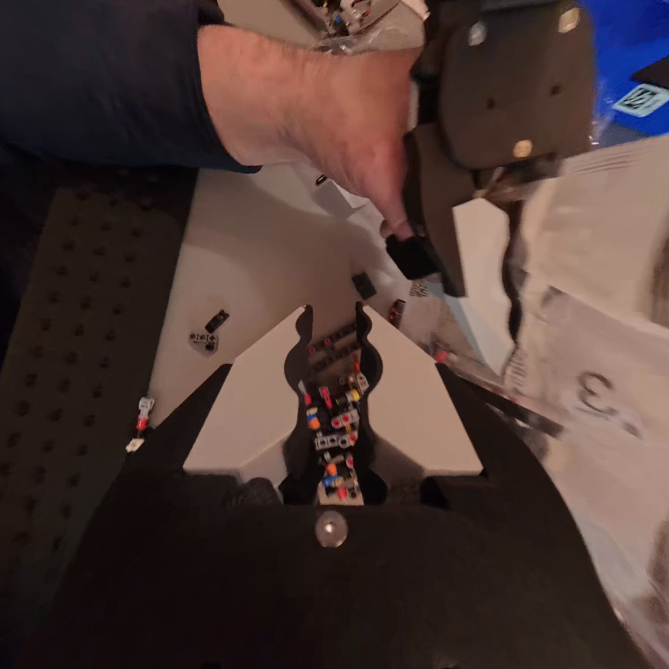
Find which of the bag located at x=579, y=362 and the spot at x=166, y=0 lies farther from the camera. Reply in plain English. It would be the spot at x=166, y=0.
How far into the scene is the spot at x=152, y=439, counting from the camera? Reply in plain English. The camera is 69 millimetres from the spot at x=152, y=439.
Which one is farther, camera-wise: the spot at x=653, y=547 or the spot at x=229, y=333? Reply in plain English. That would be the spot at x=229, y=333.
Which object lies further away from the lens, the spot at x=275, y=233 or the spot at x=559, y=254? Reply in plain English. The spot at x=275, y=233, by depth.
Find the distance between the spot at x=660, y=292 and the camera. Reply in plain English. Roughly 79 millimetres from the viewpoint.
